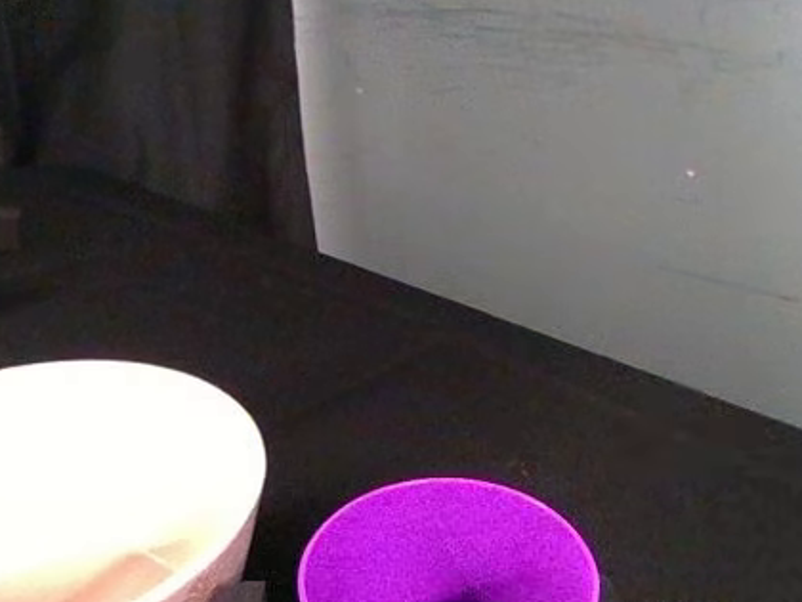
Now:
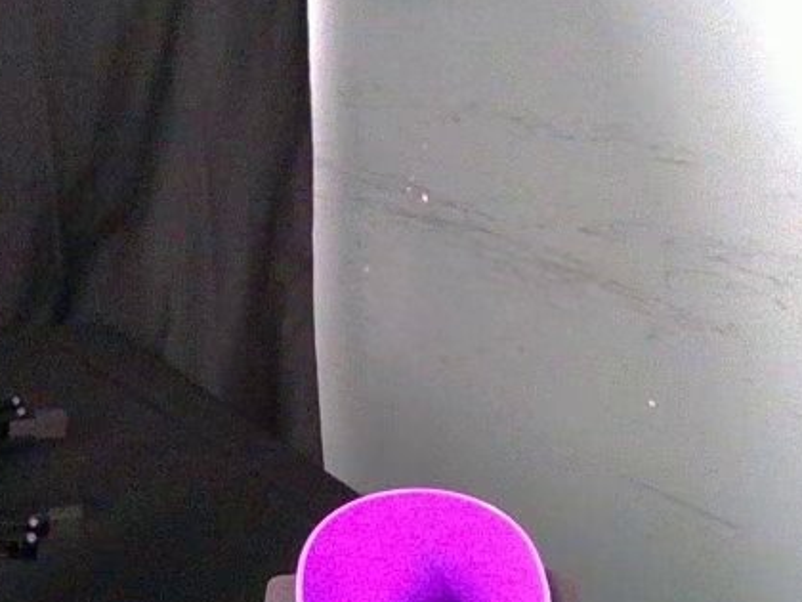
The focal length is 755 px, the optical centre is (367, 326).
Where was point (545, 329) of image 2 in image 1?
[561, 112]
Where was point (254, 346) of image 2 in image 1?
[241, 184]
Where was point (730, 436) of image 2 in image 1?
[782, 192]
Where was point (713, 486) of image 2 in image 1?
[763, 256]
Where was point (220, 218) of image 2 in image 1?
[192, 41]
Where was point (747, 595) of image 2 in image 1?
out of view
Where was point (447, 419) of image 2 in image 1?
[458, 243]
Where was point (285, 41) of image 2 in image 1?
out of view
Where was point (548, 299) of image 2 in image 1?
[564, 74]
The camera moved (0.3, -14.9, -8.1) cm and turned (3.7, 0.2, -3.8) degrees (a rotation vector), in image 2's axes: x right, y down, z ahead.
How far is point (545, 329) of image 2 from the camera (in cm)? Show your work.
Match in image 1: (561, 112)
Lens distortion: small
Without the rotation = (561, 112) rotated by (-3.7, -0.2, 3.8) degrees = (567, 177)
Shift in y = 177 − 329 = -152 px
Pixels from centre = 177 − 326 = -149 px
Depth = (focal length × move down − pixels from centre × move ahead) ÷ shift = (755 × (-14.9) − (-149) × (-8.1)) ÷ (-152) = (-11249.5 − 1206.9) ÷ (-152) = -12456.4 ÷ (-152) = 82.0 cm
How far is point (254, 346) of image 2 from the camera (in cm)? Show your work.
Match in image 1: (241, 184)
Lens distortion: small
Without the rotation = (241, 184) rotated by (-3.7, -0.2, 3.8) degrees = (248, 226)
Shift in y = 226 − 346 = -120 px
Pixels from centre = 226 − 326 = -100 px
Depth = (focal length × move down − pixels from centre × move ahead) ÷ shift = (755 × (-14.9) − (-100) × (-8.1)) ÷ (-120) = (-11249.5 − 810) ÷ (-120) = -12059.5 ÷ (-120) = 100.5 cm
